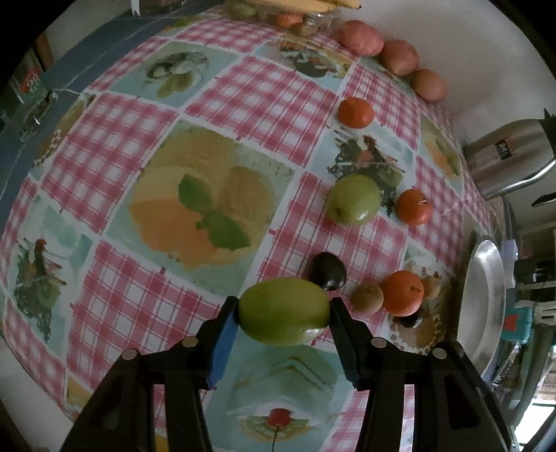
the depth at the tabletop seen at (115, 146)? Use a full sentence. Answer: The tabletop seen at (115, 146) appears at a camera distance of 5.1 in.
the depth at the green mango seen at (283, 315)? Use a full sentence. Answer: The green mango seen at (283, 315) appears at a camera distance of 3.7 in.
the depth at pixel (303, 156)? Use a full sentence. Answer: Pixel (303, 156) appears at a camera distance of 6.8 in.
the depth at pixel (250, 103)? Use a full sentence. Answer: Pixel (250, 103) appears at a camera distance of 6.6 in.
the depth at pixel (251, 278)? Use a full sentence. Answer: Pixel (251, 278) appears at a camera distance of 5.8 in.
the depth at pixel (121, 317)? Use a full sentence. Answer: Pixel (121, 317) appears at a camera distance of 4.5 in.
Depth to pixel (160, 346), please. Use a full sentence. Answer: Along the camera's viewing axis, pixel (160, 346) is 4.7 in out.
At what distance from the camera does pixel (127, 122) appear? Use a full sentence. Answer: The distance from the camera to pixel (127, 122) is 5.2 in.
